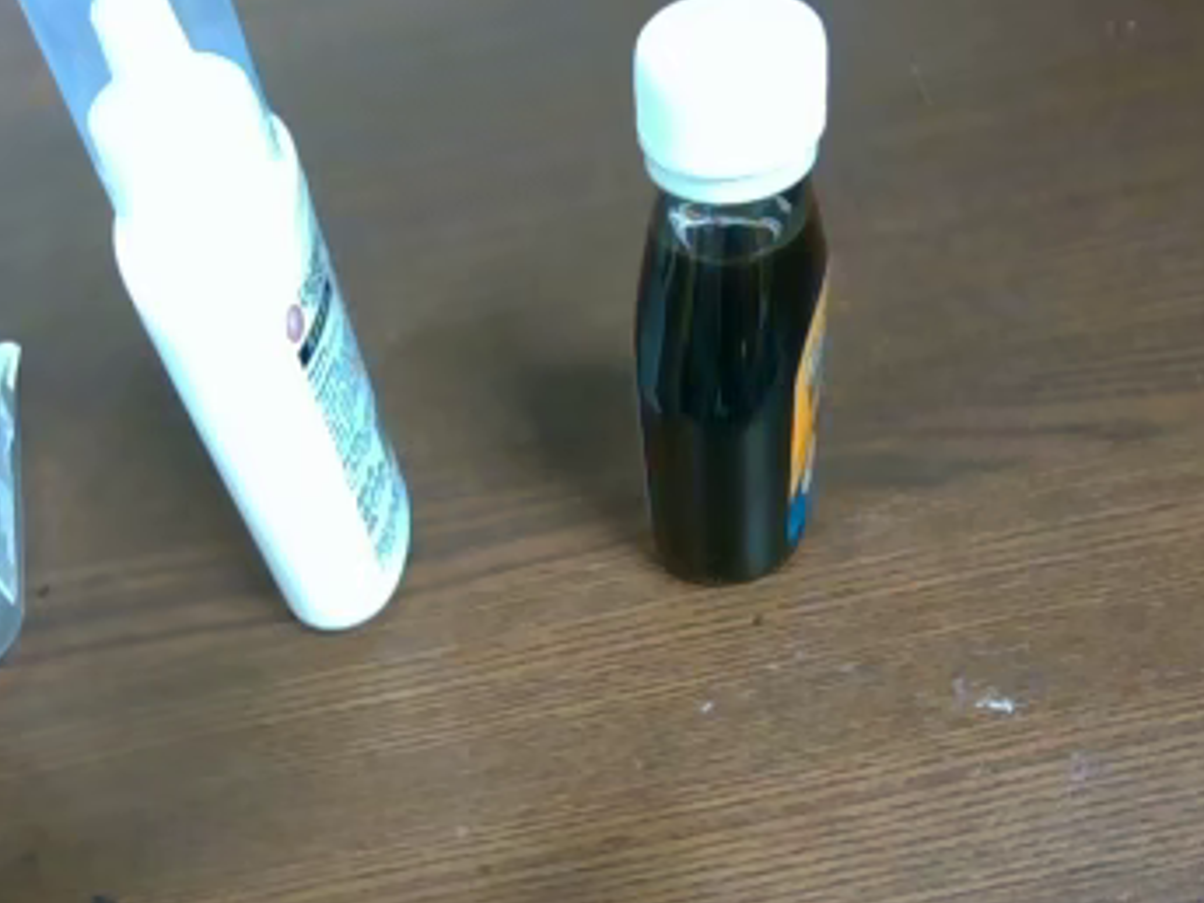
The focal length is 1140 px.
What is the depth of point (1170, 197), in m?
0.31
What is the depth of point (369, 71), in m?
0.40
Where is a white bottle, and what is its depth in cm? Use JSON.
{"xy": [218, 243], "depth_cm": 18.3}
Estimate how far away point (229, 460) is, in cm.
21.5
